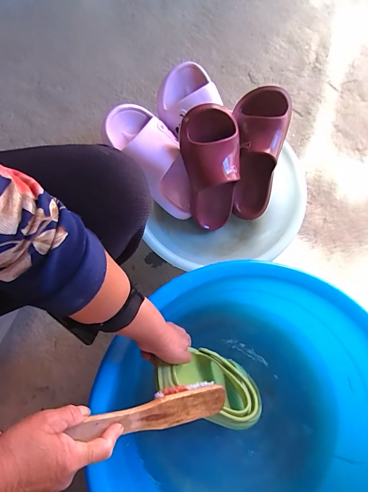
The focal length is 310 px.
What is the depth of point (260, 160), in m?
0.551
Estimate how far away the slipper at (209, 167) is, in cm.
57.5
